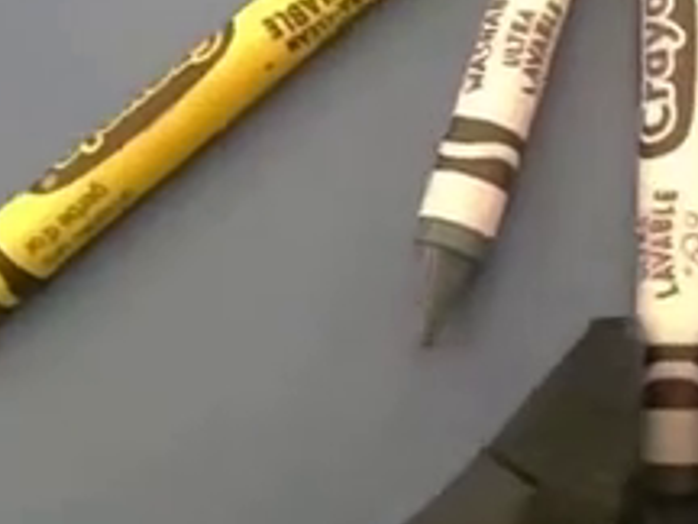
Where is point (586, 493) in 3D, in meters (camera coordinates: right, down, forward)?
(0.015, 0.015, 0.068)

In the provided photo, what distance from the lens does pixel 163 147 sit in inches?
4.83

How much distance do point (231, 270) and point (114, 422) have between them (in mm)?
20

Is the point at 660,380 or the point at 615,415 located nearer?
the point at 615,415

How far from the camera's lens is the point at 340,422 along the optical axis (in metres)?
0.115

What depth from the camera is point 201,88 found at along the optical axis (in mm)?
122

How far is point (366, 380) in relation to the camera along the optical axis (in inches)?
4.55

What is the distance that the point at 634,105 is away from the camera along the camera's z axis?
0.372 feet

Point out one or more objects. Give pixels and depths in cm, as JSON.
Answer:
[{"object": "pale lavender crayon", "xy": [673, 69], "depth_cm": 10.6}]

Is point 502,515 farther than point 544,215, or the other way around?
point 544,215

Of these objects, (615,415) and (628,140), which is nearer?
(615,415)

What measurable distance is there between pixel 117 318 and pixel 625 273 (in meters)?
0.056

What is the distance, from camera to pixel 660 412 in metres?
0.101

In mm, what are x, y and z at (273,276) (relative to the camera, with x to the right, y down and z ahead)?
(-8, 1, 121)

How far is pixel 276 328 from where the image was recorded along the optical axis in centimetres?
12.0

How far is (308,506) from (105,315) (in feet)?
0.105

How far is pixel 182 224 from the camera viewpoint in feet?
0.413

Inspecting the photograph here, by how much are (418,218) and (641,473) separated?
42 mm
